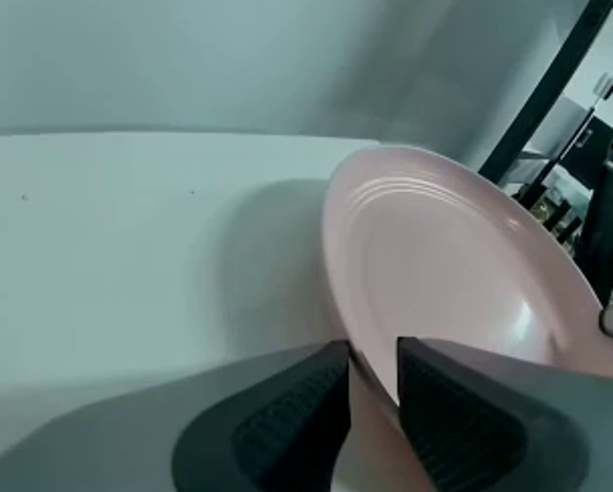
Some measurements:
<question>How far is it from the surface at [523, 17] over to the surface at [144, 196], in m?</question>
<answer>1.082 meters</answer>
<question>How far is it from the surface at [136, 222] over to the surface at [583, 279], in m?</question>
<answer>0.309 meters</answer>
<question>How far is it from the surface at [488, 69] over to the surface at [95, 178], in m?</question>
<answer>1.015 meters</answer>
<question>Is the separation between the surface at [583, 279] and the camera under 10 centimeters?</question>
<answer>no</answer>
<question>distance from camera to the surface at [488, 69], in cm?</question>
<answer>72.6 centimeters</answer>
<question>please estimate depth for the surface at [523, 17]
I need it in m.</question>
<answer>0.608 meters</answer>
